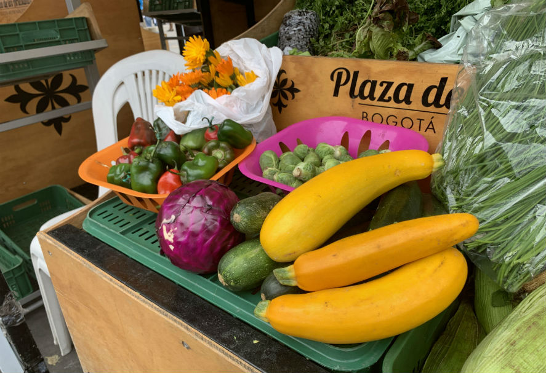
Question: The flower bouquet seen at 221,86 width?
A) 10.3 centimeters
B) 28.1 centimeters
C) 17.0 centimeters
Answer: B) 28.1 centimeters

Question: Grasp planning: width of the red cabbage seen at 197,225?
A) 7.5 centimeters
B) 2.3 centimeters
C) 13.5 centimeters
D) 4.2 centimeters
Answer: C) 13.5 centimeters

Question: Looking at this photo, is the red cabbage seen at 197,225 or the flower bouquet seen at 221,86 farther from where the picture was taken?
A) the red cabbage
B) the flower bouquet
Answer: B) the flower bouquet

Question: Camera-to-yellow zucchini seen at 370,303 range?
A) 55.9 centimeters
B) 38.5 centimeters
C) 81.1 centimeters
D) 26.5 centimeters
Answer: A) 55.9 centimeters

